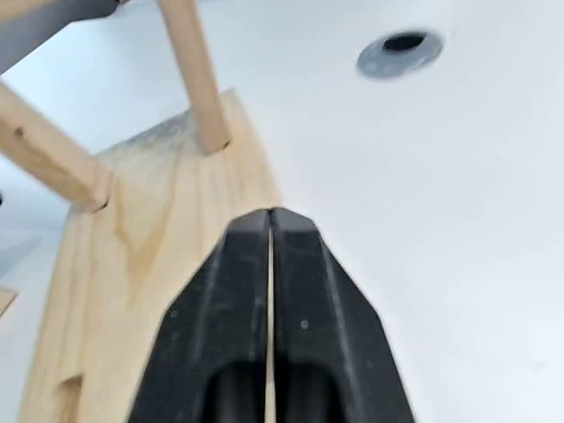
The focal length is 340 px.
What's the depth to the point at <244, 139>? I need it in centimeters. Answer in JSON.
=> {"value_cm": 24}
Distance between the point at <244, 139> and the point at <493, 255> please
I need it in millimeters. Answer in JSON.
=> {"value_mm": 164}
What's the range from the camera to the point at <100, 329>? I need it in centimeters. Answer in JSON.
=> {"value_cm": 16}
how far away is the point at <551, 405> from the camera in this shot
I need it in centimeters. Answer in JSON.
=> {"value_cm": 12}
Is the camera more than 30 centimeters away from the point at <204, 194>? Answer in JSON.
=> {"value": false}
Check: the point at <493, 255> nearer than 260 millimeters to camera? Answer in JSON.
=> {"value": true}
